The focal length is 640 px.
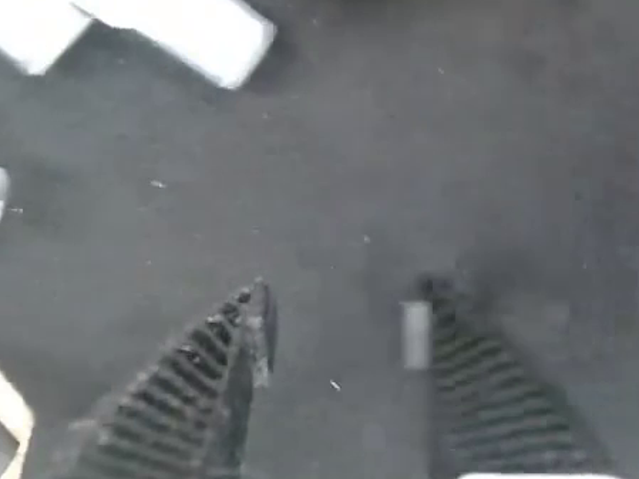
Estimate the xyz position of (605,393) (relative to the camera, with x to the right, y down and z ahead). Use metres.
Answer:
(0.090, 0.048, 0.203)

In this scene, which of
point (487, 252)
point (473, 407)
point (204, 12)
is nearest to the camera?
point (473, 407)

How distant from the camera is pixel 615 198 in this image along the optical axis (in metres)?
0.174

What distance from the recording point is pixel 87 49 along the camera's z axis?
0.147 meters

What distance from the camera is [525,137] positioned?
0.538 ft

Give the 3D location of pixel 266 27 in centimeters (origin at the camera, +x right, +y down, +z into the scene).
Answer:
(-1.2, -4.9, 14.8)

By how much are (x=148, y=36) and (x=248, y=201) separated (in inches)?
1.83

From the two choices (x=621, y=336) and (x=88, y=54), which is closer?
(x=88, y=54)

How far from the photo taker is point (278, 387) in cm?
19.3

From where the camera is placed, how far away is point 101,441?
0.301ft

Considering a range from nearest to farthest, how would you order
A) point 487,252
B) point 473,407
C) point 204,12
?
point 473,407, point 204,12, point 487,252

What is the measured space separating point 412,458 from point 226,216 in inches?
4.00

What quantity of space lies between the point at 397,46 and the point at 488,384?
86 millimetres

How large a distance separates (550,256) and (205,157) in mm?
99

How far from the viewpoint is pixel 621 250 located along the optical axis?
18.1cm

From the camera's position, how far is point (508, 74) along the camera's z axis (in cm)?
15.7

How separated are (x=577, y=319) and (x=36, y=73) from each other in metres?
0.160

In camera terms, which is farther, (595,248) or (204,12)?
(595,248)

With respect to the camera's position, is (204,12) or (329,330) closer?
(204,12)

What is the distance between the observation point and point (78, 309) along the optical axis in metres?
0.177

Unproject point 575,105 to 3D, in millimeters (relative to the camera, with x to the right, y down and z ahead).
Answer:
(65, -34, 162)

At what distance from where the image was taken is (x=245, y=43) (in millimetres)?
144

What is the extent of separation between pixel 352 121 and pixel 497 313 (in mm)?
73
